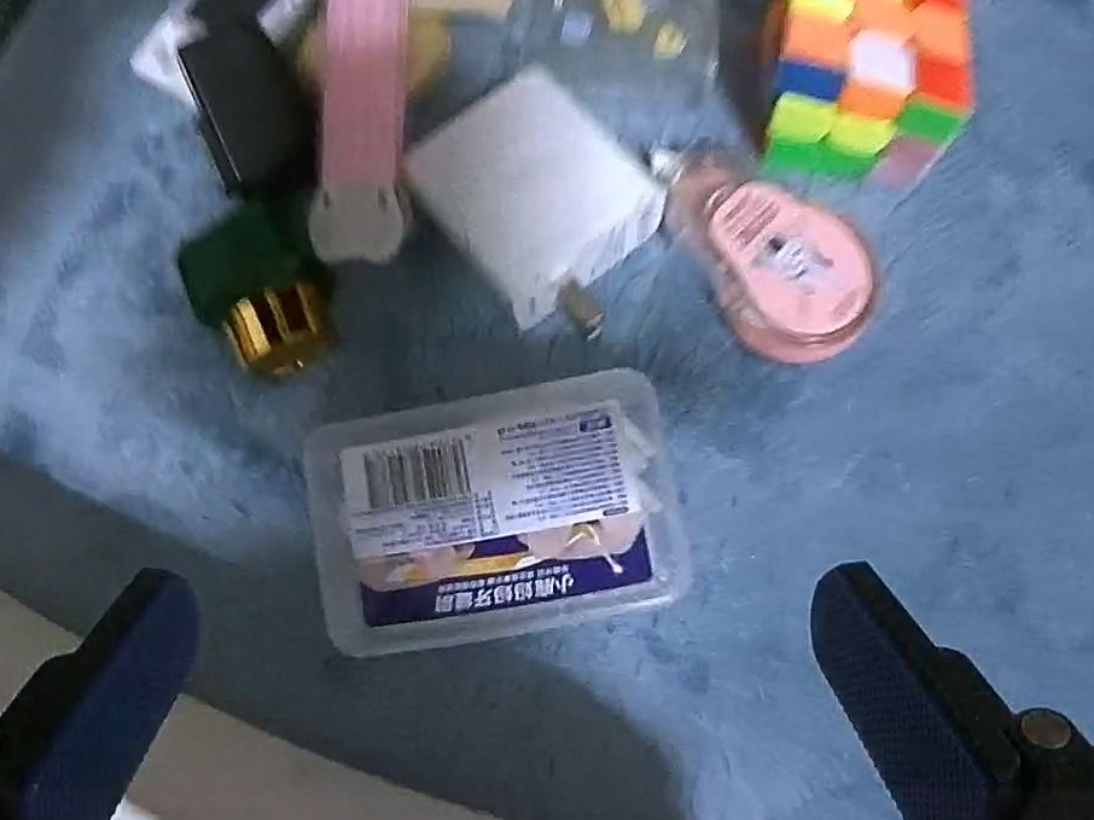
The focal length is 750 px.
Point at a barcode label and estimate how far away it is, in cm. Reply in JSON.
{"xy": [425, 472], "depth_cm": 17.3}
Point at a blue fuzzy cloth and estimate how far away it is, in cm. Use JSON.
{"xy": [1083, 440], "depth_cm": 18.2}
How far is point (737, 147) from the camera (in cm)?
22.0
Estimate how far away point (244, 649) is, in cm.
19.7
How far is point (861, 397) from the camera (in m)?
0.196
